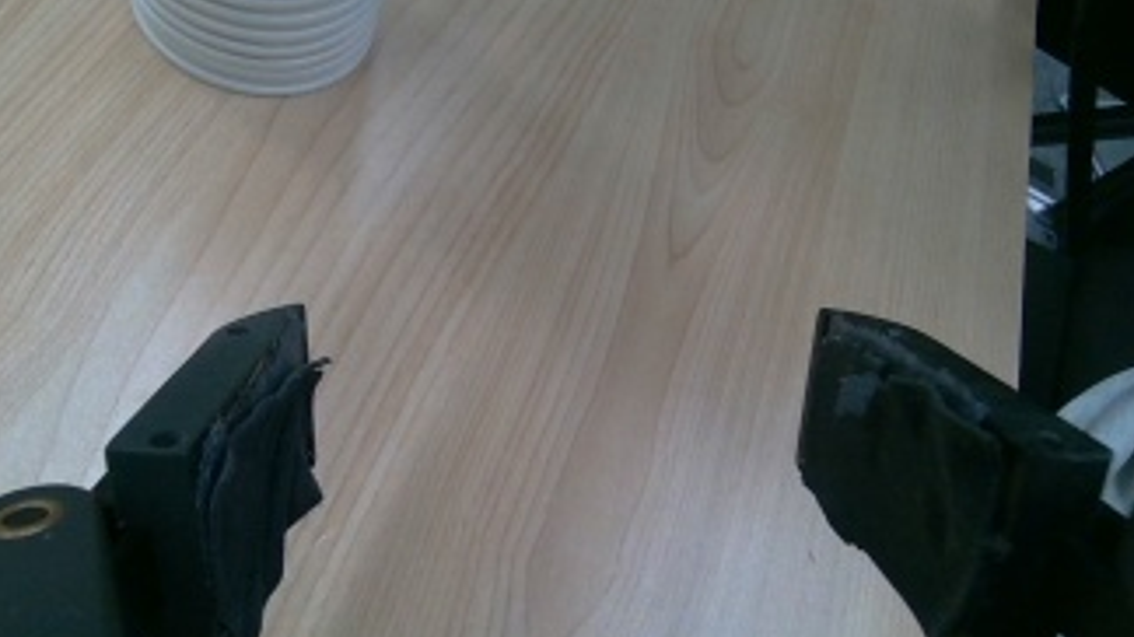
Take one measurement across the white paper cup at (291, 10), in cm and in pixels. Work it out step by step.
True span ≈ 6.8 cm
Endpoints: (134, 10), (379, 10)
Span in pixels = 379 - 134 = 245 px
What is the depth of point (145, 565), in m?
0.072
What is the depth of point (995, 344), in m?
0.258
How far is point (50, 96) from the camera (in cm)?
20.3
